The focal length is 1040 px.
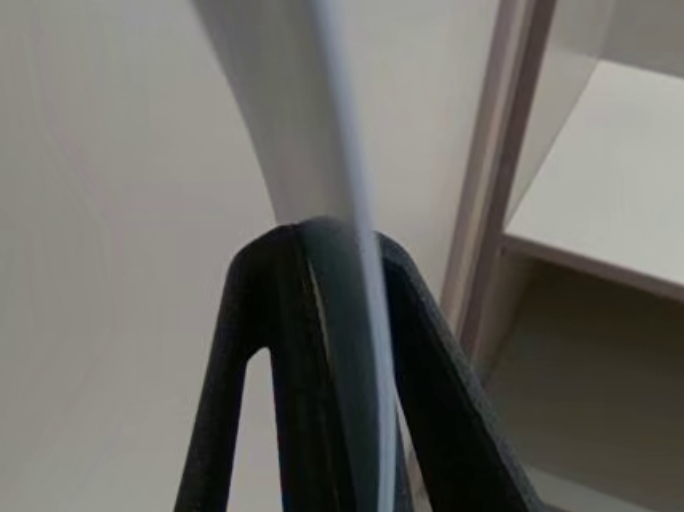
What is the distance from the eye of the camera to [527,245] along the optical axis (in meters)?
1.047

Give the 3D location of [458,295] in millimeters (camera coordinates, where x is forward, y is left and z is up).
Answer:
(1016, -109, -38)

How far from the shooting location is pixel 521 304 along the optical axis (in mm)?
1290

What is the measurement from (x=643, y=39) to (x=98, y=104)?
1.032 m

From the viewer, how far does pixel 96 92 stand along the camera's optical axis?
0.279 meters

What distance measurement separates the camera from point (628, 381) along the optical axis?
1234 millimetres

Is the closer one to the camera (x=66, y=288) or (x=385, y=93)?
(x=66, y=288)

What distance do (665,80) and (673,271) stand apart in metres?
0.301

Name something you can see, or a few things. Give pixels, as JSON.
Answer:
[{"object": "sign", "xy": [301, 39]}]

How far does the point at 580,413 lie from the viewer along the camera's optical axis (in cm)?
119.8

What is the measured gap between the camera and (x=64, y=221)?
0.919 ft

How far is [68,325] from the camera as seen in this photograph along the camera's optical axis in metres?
0.298

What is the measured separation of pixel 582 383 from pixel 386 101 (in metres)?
0.663

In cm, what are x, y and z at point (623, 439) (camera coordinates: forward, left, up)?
(117.6, -30.7, -20.3)

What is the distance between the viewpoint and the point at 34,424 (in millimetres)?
293

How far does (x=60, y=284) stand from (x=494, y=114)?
68.9cm

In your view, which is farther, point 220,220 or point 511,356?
point 511,356

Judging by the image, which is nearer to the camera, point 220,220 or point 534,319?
point 220,220
